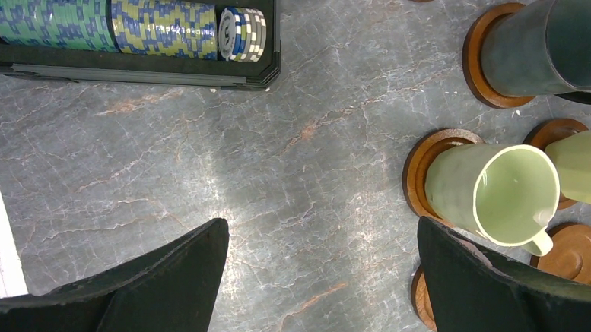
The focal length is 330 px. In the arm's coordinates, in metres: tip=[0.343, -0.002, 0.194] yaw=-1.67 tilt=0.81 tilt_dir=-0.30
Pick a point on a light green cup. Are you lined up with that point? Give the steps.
Light green cup: pixel (491, 181)
Spot straight below the gripper: (285, 184)
Gap right in the picture: about 0.216 m
Gap up in the picture: about -0.002 m
Picture right, in the arm's axes = (cos(yaw), sin(yaw)) = (cos(-1.67), sin(-1.67)) = (-0.099, -0.995)
Picture up, in the arm's axes = (-sin(yaw), cos(yaw)) = (0.995, -0.099)
Move = gap right * picture right + gap up * picture up = 0.216 * (-0.099, -0.995) + (-0.002) * (0.995, -0.099) = (-0.023, -0.215) m
Goal = tip + move = (0.343, -0.002) + (-0.023, -0.215) = (0.320, -0.217) m
Length of the move = sqrt((-0.023)^2 + (-0.215)^2) = 0.216 m
Lined up (within 0.02 m)? 0.216 >= 0.02, so no
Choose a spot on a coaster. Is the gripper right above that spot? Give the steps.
Coaster: pixel (500, 102)
Spot straight below the gripper: (285, 184)
Gap right in the picture: about 0.236 m
Gap up in the picture: about 0.085 m
Picture right, in the arm's axes = (cos(yaw), sin(yaw)) = (cos(-1.67), sin(-1.67)) = (-0.099, -0.995)
Picture up, in the arm's axes = (-sin(yaw), cos(yaw)) = (0.995, -0.099)
Move = gap right * picture right + gap up * picture up = 0.236 * (-0.099, -0.995) + 0.085 * (0.995, -0.099) = (0.061, -0.243) m
Goal = tip + move = (0.343, -0.002) + (0.061, -0.243) = (0.404, -0.245) m
Length of the move = sqrt(0.061^2 + (-0.243)^2) = 0.251 m
Lined up (within 0.02 m)? 0.251 >= 0.02, so no
